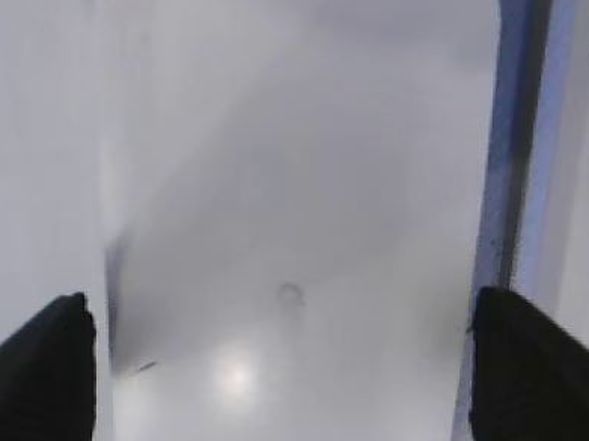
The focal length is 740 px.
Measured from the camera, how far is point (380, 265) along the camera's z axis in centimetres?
12.9

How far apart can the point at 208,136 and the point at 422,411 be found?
6.7cm

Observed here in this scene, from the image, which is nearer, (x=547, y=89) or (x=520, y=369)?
(x=520, y=369)

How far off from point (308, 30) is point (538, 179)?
0.241 feet

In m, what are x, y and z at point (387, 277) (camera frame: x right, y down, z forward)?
(0.016, 0.010, 0.130)

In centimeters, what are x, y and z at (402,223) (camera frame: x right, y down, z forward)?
(1.9, 0.0, 12.6)

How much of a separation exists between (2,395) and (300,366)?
6.1cm

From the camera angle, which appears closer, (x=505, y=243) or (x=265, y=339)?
(x=265, y=339)

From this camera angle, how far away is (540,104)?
0.514ft

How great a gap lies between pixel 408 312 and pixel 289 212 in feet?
0.095

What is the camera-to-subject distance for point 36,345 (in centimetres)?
9.8

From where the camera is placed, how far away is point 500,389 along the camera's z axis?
4.29 inches

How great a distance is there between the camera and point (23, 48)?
0.147 m

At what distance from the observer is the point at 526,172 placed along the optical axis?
0.160 meters

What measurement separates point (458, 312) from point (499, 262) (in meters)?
0.039

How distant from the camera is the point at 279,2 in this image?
115 mm

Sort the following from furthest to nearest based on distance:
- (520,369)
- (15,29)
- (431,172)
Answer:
(15,29) > (431,172) > (520,369)

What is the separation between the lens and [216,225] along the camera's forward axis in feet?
0.413

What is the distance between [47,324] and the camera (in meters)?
0.104

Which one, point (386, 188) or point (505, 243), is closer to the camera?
point (386, 188)

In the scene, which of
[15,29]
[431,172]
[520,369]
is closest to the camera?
[520,369]

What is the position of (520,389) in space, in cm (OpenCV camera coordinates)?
(3.1, 2.3, 10.2)
